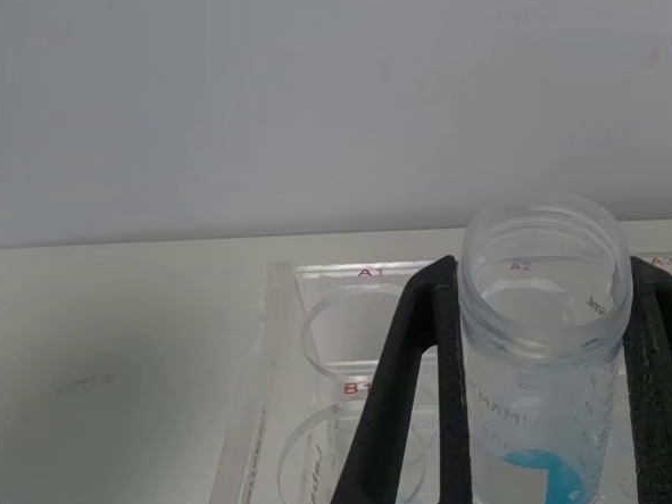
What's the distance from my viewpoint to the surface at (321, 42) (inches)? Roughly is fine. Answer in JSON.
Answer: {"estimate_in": 11}
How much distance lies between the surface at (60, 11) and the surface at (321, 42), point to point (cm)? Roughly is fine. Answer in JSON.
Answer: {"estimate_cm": 9}
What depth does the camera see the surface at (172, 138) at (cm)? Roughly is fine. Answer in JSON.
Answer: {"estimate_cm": 31}
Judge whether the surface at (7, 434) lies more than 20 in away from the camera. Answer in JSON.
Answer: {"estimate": false}
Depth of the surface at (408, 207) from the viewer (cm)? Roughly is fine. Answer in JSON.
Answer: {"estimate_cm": 32}
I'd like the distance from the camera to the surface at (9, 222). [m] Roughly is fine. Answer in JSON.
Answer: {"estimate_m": 0.35}
